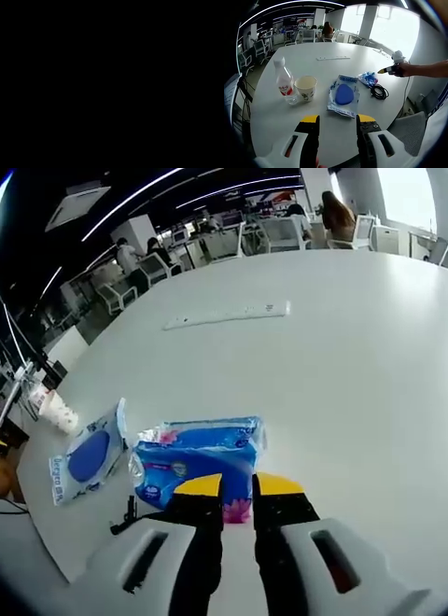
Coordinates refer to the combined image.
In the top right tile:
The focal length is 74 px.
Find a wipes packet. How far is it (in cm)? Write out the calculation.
Location: (344, 95)
Edges: (329, 94), (359, 98)
Apparent size = sqrt((359 - 329)**2 + (98 - 94)**2) = 30 px
Physical size ~ 12.5 cm
Distance = focal length * physical size / apparent size = 74 * 12.5 / 30 = 30.8 cm
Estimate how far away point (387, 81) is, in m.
0.464
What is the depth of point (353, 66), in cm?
52.2
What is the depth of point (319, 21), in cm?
395.7
